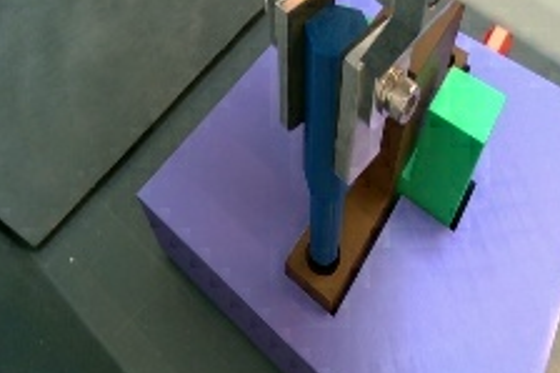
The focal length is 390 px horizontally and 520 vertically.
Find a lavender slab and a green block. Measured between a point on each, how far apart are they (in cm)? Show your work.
Lavender slab: pixel (433, 361), depth: about 19.7 cm
Green block: pixel (461, 118), depth: about 19.2 cm
Offset in the image plane: about 9.2 cm
Depth offset = 19.7 - 19.2 = 0.5 cm
Straight-line distance = sqrt(offset in the image plane^2 + depth offset^2) = sqrt(9.2^2 + 0.5^2) = 9.2 cm
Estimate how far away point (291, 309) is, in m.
0.210
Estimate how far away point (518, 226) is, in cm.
23.0
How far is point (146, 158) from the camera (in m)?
0.325
